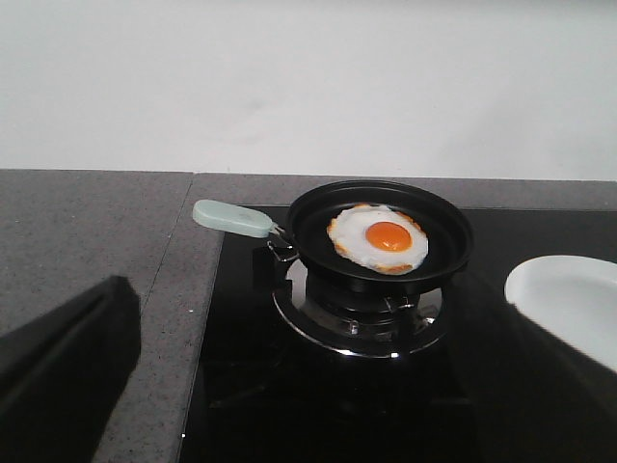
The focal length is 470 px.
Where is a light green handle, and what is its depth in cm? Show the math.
Location: (213, 214)
Edges: (192, 210), (272, 227)
Span in pixels = sqrt((272 - 192)**2 + (227 - 210)**2) = 82 px
True span ~ 6.4 cm
Depth = focal length * true span / span in pixels = 470 * 6.4 / 82 = 36.7 cm
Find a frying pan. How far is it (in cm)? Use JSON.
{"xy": [444, 224], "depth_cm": 45.1}
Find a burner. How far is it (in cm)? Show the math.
Location: (350, 323)
Edges: (274, 298), (442, 332)
Span in pixels = sqrt((442 - 274)**2 + (332 - 298)**2) = 171 px
True span ~ 15.4 cm
Depth = focal length * true span / span in pixels = 470 * 15.4 / 171 = 42.3 cm
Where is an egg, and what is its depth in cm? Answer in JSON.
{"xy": [376, 236], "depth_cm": 42.1}
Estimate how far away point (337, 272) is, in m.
0.357
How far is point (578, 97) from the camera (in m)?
0.662
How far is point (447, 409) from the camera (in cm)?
35.7
